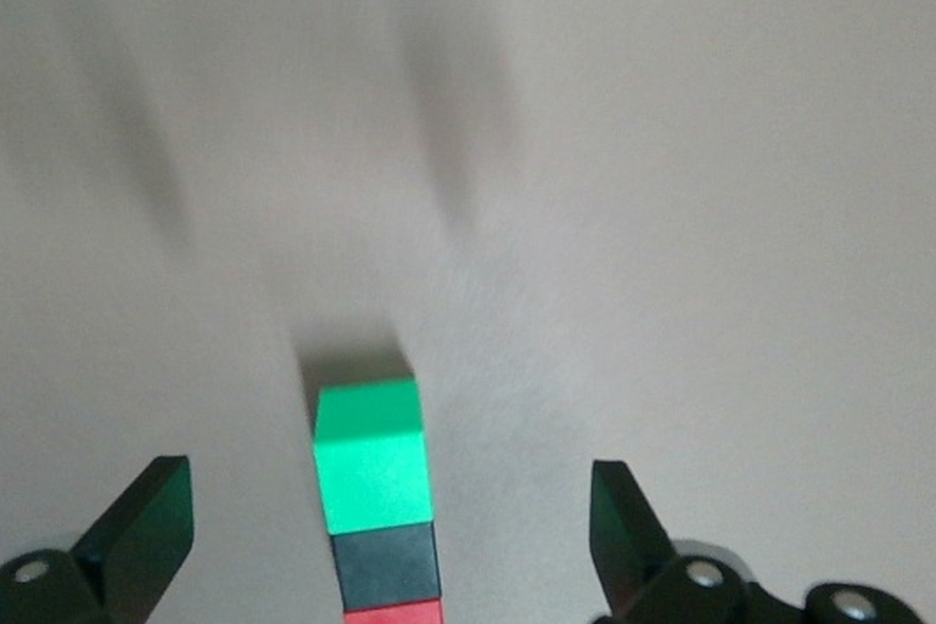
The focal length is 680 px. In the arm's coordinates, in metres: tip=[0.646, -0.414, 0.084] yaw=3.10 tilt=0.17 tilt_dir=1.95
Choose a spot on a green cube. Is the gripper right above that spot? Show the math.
Green cube: at (370, 448)
Spot straight below the gripper: (391, 434)
Gap right in the image ≈ -0.006 m
Gap up in the image ≈ -0.002 m
Image right, in the arm's axes = (cos(yaw), sin(yaw)) = (cos(3.10), sin(3.10)) = (-0.999, 0.042)
Image up, in the arm's axes = (-sin(yaw), cos(yaw)) = (-0.042, -0.999)
Move = gap right * image right + gap up * image up = -0.006 * (-0.999, 0.042) + (-0.002) * (-0.042, -0.999) = (0.006, 0.002) m
New position = tip + move = (0.646, -0.414) + (0.006, 0.002) = (0.652, -0.412) m
Distance to move = sqrt(0.006^2 + 0.002^2) = 0.006 m
Lined up (within 0.02 m)? 0.006 < 0.02, so yes
